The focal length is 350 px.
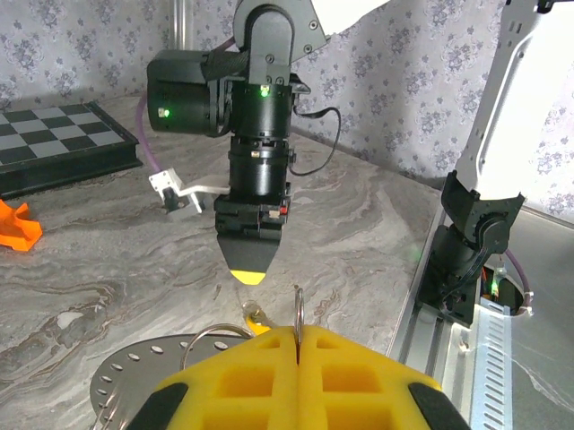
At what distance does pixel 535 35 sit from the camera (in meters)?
0.30

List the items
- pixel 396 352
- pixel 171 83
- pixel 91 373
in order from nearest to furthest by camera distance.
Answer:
pixel 171 83, pixel 91 373, pixel 396 352

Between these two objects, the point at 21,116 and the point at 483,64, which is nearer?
the point at 21,116

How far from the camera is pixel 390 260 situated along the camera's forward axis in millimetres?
502

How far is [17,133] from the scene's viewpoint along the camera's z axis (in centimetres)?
51.0

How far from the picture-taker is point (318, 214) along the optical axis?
56.0 cm

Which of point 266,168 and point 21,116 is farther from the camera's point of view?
point 21,116

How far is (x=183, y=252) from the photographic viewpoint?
44.2 cm

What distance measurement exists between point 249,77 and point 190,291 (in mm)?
243

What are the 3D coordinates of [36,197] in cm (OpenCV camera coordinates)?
(-34.5, -2.4, 47.0)

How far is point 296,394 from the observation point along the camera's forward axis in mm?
61

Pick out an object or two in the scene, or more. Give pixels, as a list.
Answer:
- keyring (298, 307)

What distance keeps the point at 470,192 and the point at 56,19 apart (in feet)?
2.47

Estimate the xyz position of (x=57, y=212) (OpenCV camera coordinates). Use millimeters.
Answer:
(-305, -4, 454)

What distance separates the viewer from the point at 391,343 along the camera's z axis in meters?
0.39

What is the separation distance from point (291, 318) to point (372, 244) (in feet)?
0.63

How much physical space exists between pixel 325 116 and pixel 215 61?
582 millimetres

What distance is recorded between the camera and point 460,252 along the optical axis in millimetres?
453
